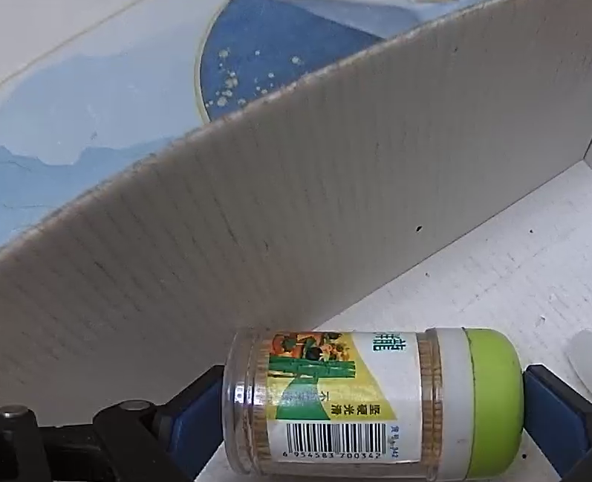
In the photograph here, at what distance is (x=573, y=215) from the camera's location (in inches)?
8.27

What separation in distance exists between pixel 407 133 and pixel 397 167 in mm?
13

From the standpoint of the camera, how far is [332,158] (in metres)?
0.14

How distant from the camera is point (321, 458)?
0.13 metres

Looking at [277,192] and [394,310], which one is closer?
[277,192]

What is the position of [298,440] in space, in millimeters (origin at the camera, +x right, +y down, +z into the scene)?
(0, 49, 132)

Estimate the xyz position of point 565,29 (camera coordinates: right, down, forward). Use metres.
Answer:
(0.080, -0.065, 0.146)

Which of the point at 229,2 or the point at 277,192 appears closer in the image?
the point at 277,192

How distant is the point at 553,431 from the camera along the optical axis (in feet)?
0.37

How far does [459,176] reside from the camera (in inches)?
7.01

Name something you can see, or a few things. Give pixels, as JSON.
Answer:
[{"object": "green-capped clear plastic jar", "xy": [370, 405]}]

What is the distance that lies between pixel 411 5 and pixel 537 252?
0.17 m

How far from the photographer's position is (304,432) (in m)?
0.13

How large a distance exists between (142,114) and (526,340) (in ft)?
0.68

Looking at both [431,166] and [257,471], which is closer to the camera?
[257,471]

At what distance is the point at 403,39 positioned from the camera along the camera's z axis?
0.12 m

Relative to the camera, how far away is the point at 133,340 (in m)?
0.15

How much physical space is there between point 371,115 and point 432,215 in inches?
2.54
